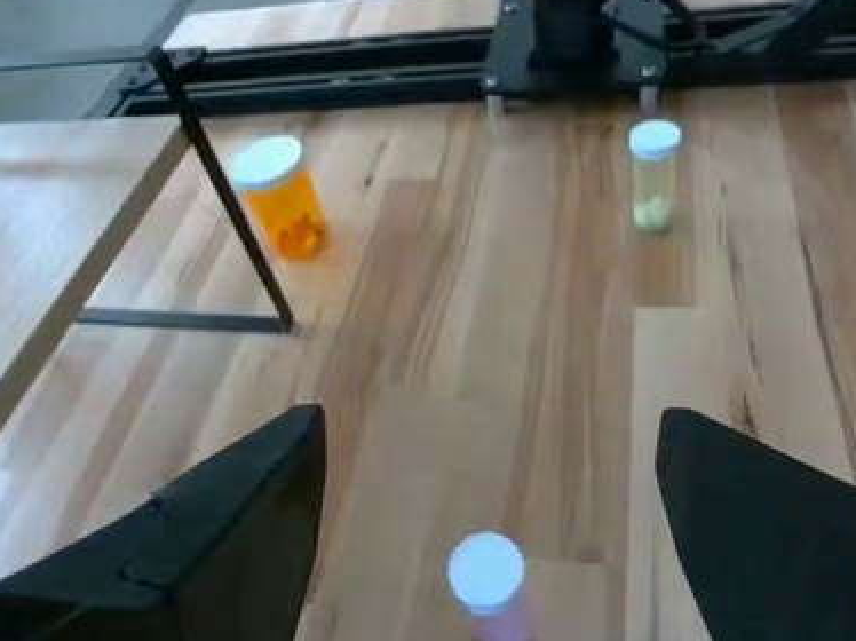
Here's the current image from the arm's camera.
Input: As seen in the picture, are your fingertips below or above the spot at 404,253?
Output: below
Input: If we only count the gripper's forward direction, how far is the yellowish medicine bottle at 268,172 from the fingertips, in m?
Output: approx. 0.332m
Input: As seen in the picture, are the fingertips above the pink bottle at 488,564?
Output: yes
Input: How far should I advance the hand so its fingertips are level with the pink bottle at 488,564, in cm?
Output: approx. 11.3cm
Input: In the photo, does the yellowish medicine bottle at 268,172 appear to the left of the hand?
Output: yes
